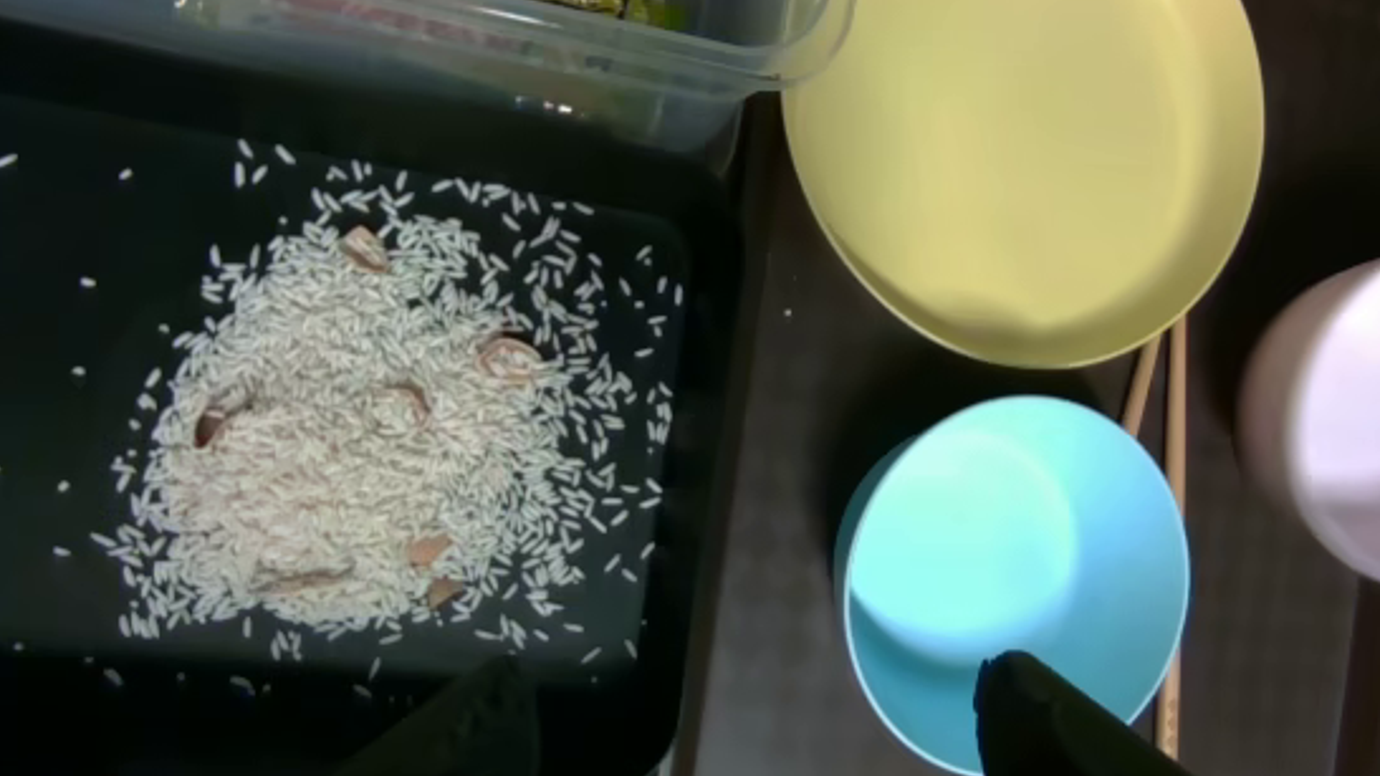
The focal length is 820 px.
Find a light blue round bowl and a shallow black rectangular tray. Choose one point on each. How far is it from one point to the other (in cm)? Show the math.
Light blue round bowl: pixel (1012, 547), depth ≈ 30.2 cm
Shallow black rectangular tray: pixel (46, 89), depth ≈ 22.5 cm
Offset across the image ≈ 32.3 cm
Depth offset = 30.2 − 22.5 = 7.7 cm
Straight-line distance = √(offset across the image² + depth offset²) = √(32.3² + 7.7²) = 33.2 cm
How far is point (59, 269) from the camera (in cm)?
23.3
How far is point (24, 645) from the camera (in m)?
0.23
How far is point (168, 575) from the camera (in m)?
0.24
